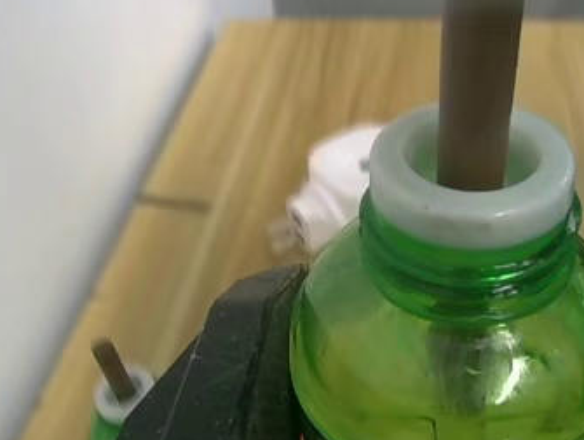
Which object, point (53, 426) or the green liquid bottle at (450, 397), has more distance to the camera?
Point (53, 426).

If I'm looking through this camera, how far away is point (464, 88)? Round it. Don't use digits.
Six centimetres.

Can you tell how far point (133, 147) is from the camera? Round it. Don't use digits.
Forty-four centimetres.

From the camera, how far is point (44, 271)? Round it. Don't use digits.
Thirty-five centimetres.

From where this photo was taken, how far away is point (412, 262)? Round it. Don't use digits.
Seven centimetres.

